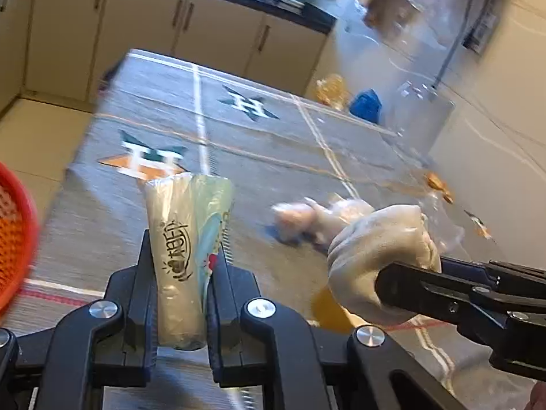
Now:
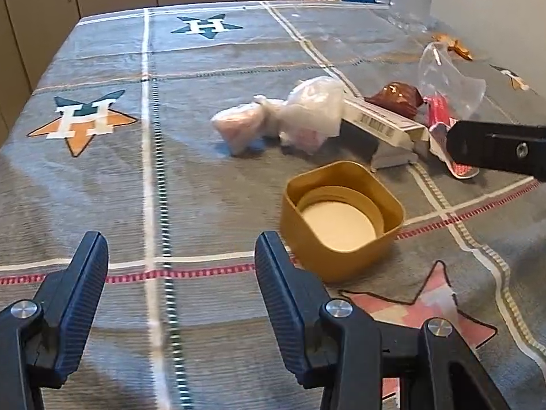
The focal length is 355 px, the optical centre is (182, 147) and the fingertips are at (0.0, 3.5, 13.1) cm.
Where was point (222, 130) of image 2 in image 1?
[279, 219]
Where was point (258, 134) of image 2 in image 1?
[301, 229]
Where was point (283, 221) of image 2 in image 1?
[314, 305]
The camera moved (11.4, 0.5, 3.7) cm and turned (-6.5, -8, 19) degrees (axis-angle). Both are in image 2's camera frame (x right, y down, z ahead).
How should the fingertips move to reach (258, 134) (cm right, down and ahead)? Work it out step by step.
Same point in image 1: (301, 229)
Lens distortion: too large to triangulate
Depth ≈ 26.6 cm
Right of the camera = (x - centre x) · depth / focal length = (258 - 182) · 26.6 / 355 = 5.7 cm
Down from the camera = (y - centre y) · depth / focal length = (134 - 147) · 26.6 / 355 = -1.0 cm
Offset = (right, down, depth) - fingertips = (5.7, -1.0, 26.6) - (0.0, 3.5, 13.1) = (5.7, -4.5, 13.5) cm
Between the fingers? no
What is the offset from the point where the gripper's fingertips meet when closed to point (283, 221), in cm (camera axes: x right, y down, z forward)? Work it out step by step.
Same point in image 1: (314, 305)
Lens distortion: too large to triangulate
Depth ≈ 20.5 cm
Right of the camera ≈ 6.1 cm
Down from the camera ≈ 4.5 cm
Offset = (right, down, depth) - fingertips = (6.1, 4.5, 20.5) - (0.0, 3.5, 13.1) = (6.1, 1.0, 7.4) cm
Between the fingers? no
